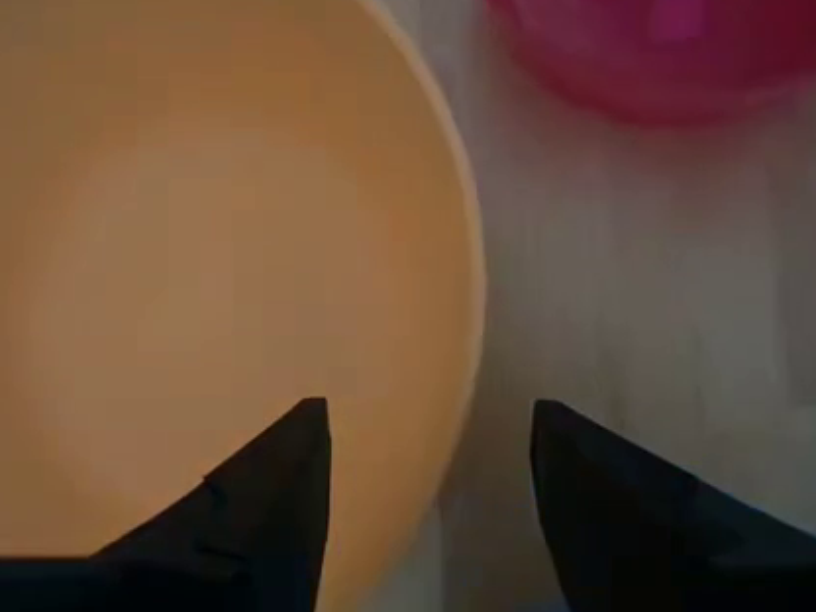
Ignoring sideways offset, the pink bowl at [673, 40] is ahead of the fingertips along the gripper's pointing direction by 0.085 m.
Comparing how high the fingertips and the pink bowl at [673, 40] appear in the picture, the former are lower.
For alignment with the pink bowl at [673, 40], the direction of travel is right.
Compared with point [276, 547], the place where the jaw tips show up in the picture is higher.
